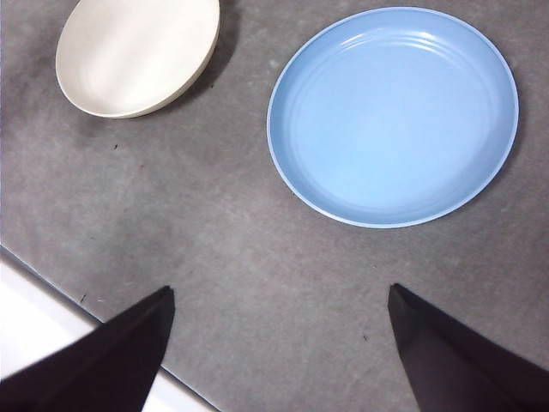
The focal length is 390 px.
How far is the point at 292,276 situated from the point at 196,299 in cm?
9.0

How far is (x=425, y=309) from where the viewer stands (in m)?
0.102

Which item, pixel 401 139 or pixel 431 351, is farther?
pixel 401 139

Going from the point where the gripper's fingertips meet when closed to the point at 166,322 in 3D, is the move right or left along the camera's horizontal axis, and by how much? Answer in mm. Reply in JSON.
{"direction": "left", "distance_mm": 35}

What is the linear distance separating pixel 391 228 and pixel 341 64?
16.0 centimetres

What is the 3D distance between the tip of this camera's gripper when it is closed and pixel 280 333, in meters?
0.209

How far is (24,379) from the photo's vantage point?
0.073m

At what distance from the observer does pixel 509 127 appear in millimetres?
294

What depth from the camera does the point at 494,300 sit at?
28.5cm

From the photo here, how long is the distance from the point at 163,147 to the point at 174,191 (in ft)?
0.173

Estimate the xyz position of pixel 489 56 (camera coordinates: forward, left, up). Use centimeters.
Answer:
(31.2, -16.7, 12.0)

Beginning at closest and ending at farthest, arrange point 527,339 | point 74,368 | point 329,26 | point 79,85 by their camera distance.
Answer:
point 74,368 < point 527,339 < point 329,26 < point 79,85

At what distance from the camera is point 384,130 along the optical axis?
0.337 metres

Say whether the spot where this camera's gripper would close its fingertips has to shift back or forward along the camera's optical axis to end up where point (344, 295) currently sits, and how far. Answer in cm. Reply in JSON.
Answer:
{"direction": "forward", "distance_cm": 19.0}

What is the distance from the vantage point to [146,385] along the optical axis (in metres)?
0.103

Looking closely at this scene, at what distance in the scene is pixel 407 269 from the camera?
306mm

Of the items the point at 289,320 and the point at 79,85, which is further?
the point at 79,85

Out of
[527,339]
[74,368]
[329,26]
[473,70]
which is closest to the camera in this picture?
[74,368]

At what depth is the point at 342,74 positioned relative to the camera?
36.0cm

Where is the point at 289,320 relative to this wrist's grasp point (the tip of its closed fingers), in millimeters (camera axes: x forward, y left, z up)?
(195, -6, -66)

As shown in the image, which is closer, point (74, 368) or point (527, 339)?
point (74, 368)

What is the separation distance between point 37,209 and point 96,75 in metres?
0.161

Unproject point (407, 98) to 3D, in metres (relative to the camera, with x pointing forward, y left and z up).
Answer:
(0.340, -0.111, 0.093)

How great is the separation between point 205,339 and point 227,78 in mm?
256

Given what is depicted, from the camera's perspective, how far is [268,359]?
0.315m

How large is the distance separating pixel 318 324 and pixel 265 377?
2.37 inches

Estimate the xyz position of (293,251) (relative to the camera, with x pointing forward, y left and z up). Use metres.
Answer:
(0.334, -0.011, -0.040)
